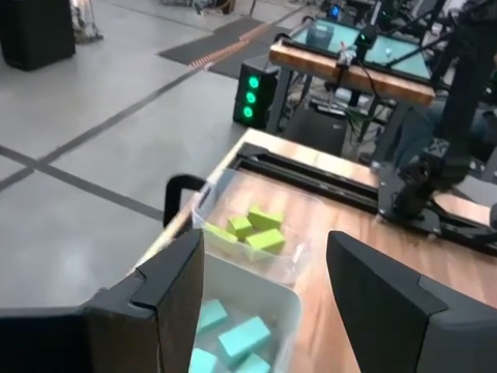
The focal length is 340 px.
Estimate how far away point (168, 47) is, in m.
4.147
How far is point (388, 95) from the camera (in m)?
1.578
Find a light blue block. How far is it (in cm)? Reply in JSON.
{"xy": [245, 338], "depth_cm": 40.4}
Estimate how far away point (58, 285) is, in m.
1.387
